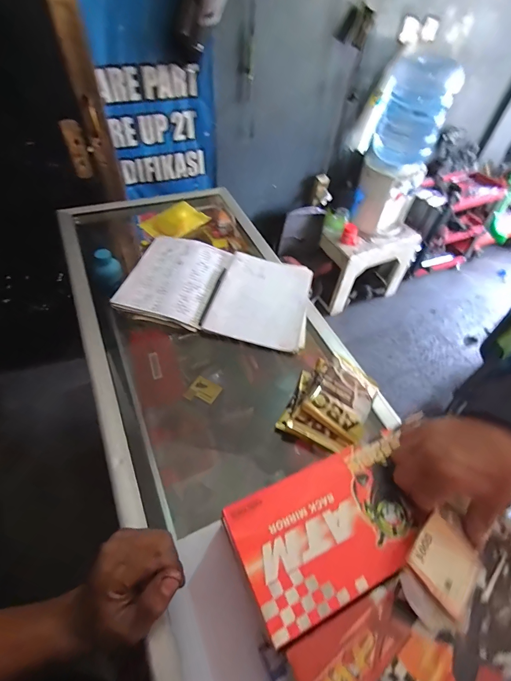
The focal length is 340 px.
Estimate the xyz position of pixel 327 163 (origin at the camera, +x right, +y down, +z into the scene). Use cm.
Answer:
(33.6, -82.8, 161.2)

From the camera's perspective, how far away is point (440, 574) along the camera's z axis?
296 mm

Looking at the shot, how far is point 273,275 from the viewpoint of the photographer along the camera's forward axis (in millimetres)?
661

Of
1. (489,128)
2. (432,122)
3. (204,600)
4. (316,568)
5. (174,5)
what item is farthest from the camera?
(489,128)

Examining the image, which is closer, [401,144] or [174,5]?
[174,5]

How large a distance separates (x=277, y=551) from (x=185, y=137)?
1.417 metres

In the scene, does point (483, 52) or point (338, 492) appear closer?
point (338, 492)

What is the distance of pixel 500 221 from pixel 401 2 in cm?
143.7

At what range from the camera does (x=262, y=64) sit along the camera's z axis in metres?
1.230

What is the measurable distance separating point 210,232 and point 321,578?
30.17 inches

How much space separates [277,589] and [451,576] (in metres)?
0.153

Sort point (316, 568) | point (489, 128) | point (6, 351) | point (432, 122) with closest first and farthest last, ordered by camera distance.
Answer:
1. point (316, 568)
2. point (432, 122)
3. point (6, 351)
4. point (489, 128)

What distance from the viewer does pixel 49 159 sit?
1119mm

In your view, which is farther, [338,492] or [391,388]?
[391,388]

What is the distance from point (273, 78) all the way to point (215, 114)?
252 millimetres

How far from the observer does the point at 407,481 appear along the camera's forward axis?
0.331m

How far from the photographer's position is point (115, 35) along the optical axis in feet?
3.309

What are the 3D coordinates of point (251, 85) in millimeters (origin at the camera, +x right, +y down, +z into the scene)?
(-16, -931, 1260)

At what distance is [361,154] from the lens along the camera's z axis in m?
1.624

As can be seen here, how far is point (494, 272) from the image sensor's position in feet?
7.641

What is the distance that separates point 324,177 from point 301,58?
1.564 ft

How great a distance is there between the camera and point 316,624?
0.918 ft

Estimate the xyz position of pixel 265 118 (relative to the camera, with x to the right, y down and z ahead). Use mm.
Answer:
(40, -885, 1371)
